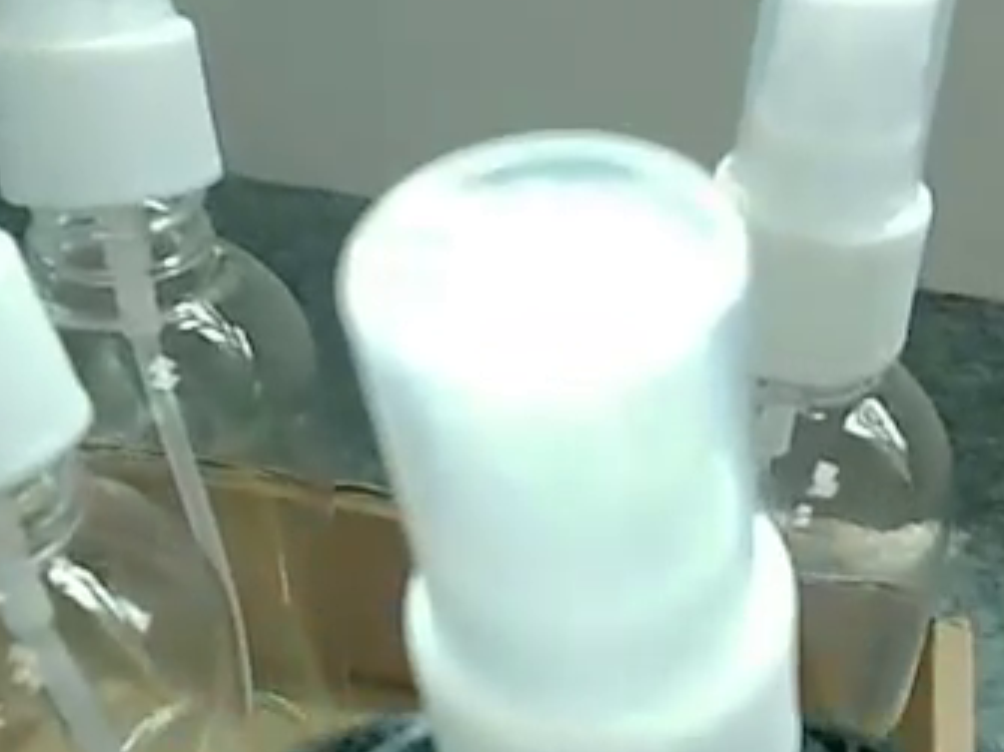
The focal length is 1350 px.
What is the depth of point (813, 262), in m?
0.130
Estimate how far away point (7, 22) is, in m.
0.137
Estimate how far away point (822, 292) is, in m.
0.132
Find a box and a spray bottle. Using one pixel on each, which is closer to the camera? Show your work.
Box: at (319, 561), depth ≈ 22.0 cm
Spray bottle: at (187, 340), depth ≈ 15.7 cm
Compare the depths: 15.7 < 22.0
Closer: spray bottle
